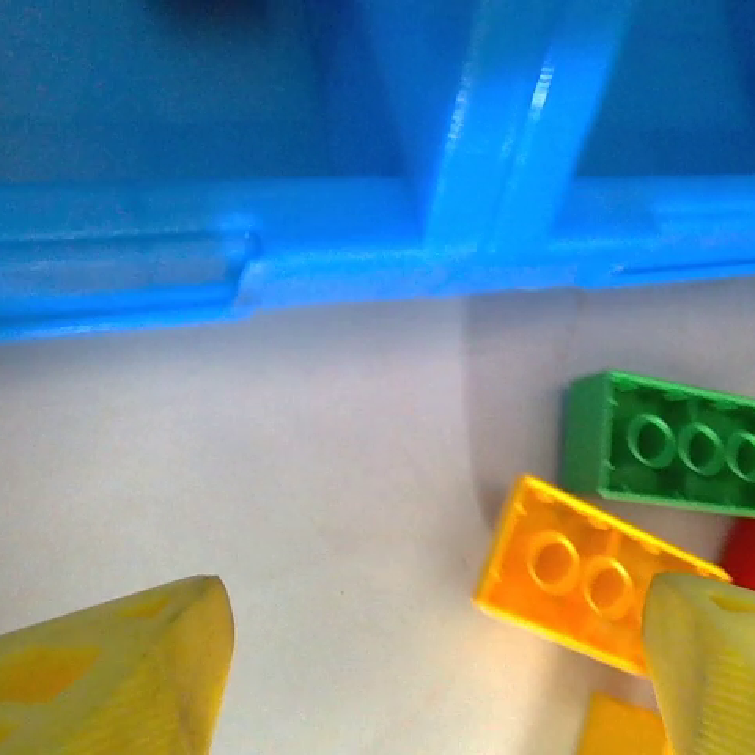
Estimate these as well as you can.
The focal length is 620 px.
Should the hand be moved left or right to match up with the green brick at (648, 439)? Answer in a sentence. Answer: To reach the green brick at (648, 439), the hand has to go right.
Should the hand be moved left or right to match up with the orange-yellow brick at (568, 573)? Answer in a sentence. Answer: To reach the orange-yellow brick at (568, 573), the hand has to go right.
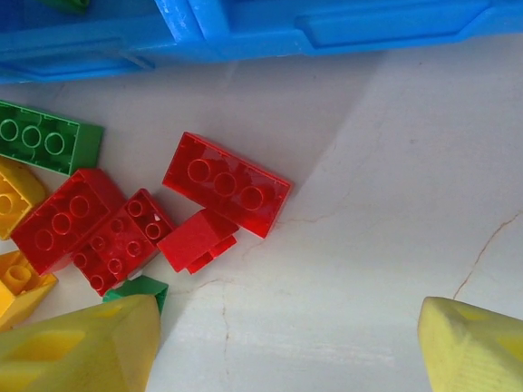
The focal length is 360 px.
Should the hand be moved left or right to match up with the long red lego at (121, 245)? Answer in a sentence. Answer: To reach the long red lego at (121, 245), the hand has to go left.
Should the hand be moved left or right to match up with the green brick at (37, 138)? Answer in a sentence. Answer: To reach the green brick at (37, 138), the hand has to go left.
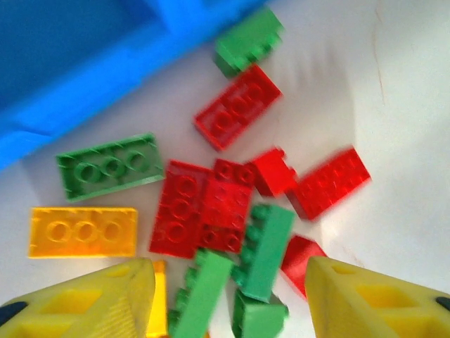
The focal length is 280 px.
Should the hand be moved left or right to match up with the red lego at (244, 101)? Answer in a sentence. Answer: To reach the red lego at (244, 101), the hand has to go right.
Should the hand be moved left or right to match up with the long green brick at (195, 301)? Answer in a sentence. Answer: To reach the long green brick at (195, 301), the hand has to go left.
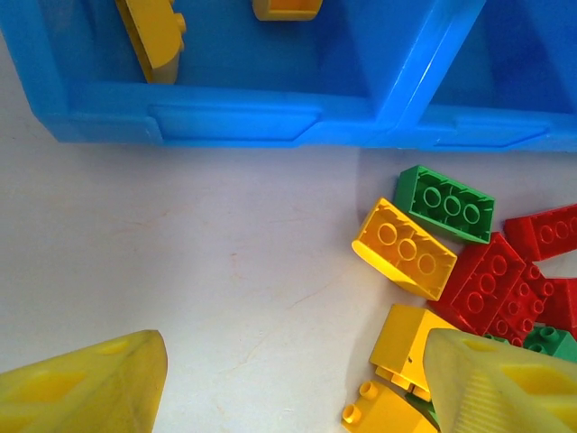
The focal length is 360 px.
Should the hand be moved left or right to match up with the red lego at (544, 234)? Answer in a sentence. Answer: To reach the red lego at (544, 234), the hand has to go right.
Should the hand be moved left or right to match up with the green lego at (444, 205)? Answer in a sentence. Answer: To reach the green lego at (444, 205), the hand has to go right.
